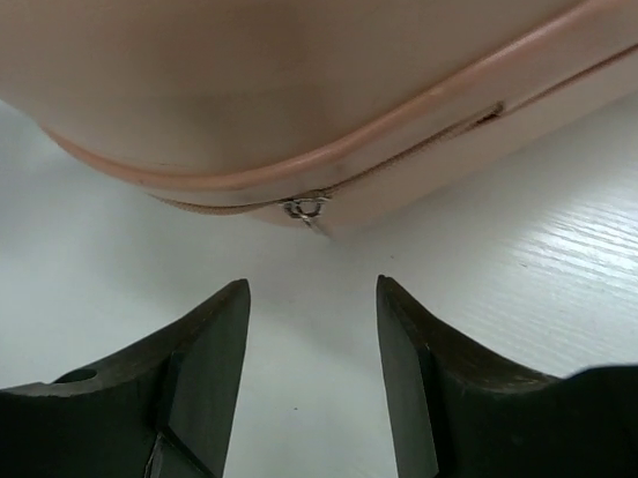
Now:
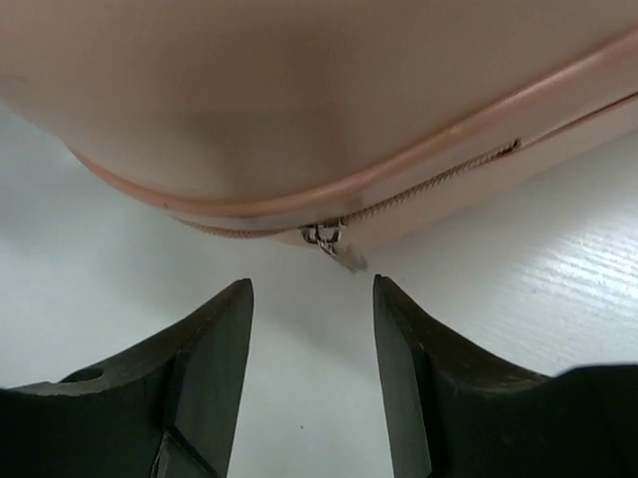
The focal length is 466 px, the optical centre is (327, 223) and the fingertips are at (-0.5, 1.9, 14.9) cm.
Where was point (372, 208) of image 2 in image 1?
[355, 178]
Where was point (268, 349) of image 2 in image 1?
[263, 339]
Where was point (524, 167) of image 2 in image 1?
[511, 135]
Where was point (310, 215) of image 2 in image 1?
[291, 187]
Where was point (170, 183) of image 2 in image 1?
[147, 158]
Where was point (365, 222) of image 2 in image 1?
[349, 193]
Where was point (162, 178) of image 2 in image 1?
[139, 154]
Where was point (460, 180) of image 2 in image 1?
[446, 147]
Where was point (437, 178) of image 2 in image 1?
[421, 145]
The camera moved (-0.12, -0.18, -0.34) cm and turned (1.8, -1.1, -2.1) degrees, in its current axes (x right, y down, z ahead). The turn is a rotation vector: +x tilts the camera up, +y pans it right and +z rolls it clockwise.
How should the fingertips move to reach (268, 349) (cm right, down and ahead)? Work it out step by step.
Same point in image 1: (263, 339)
Lens distortion: small
With the camera's turn undone = (263, 339) rotated by (-1.8, 1.1, 2.1) degrees = (267, 352)
Shift in y = 352 - 349 = 3 px, too small to triangulate
Depth by eye ≈ 24.4 cm
Right of the camera = (x - centre x) * depth / focal length = (268 - 327) * 24.4 / 466 = -3.1 cm
Down from the camera = (y - centre y) * depth / focal length = (349 - 223) * 24.4 / 466 = 6.6 cm
From the fingertips = (right, down, depth) - fingertips = (-3.1, 6.6, 24.4) - (-0.5, 1.9, 14.9) = (-2.6, 4.7, 9.5) cm
Would the fingertips close on that exact spot? no
